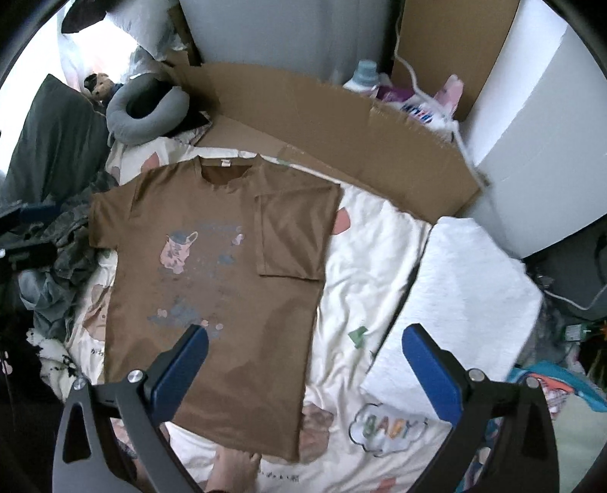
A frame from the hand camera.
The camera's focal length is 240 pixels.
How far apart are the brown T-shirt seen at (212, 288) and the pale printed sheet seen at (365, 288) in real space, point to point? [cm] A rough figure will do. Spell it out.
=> Thirty-one centimetres
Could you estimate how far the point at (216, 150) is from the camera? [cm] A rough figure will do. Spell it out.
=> Fifty-nine centimetres
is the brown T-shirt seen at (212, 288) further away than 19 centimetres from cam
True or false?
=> True
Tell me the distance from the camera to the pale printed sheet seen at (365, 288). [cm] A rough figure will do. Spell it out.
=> Forty-four centimetres
